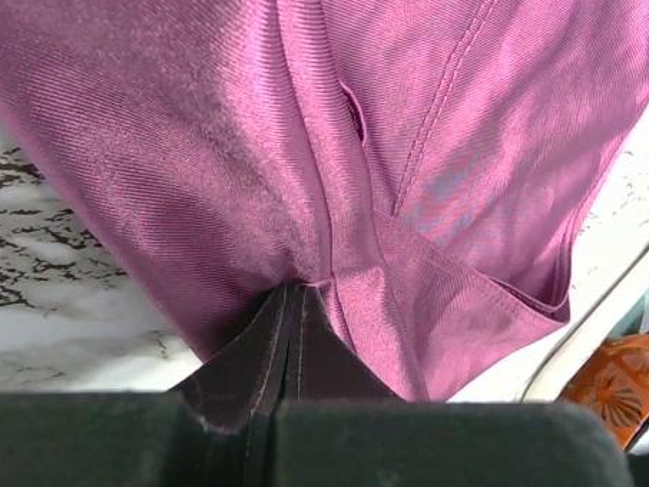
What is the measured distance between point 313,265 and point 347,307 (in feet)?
0.088

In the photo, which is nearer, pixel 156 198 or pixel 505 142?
pixel 156 198

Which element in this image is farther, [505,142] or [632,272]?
[632,272]

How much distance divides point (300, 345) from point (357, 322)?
0.071 metres

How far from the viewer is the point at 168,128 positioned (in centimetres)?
10.2

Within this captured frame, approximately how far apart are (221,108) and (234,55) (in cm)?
1.0

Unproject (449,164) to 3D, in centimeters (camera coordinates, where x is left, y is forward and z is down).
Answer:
(-3.8, 17.3, -2.5)

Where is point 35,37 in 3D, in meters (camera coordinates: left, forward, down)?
(0.043, 0.081, -0.030)

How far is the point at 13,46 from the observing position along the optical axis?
8.0 centimetres

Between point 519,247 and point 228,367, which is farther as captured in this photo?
point 519,247

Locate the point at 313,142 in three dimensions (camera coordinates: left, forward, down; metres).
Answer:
(0.003, 0.126, -0.023)

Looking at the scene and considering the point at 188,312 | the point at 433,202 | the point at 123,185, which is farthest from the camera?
the point at 433,202

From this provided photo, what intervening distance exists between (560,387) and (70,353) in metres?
0.334

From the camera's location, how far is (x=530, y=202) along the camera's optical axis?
22.5cm

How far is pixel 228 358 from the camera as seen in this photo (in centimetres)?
9.4

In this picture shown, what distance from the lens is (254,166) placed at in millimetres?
116

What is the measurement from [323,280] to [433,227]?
55mm

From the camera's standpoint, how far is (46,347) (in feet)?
0.378

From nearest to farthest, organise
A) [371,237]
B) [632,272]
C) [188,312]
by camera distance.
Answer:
[188,312] < [371,237] < [632,272]

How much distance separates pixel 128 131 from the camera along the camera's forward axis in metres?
0.098

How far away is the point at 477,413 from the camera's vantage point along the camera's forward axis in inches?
1.30

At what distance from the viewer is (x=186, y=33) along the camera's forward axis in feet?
0.302
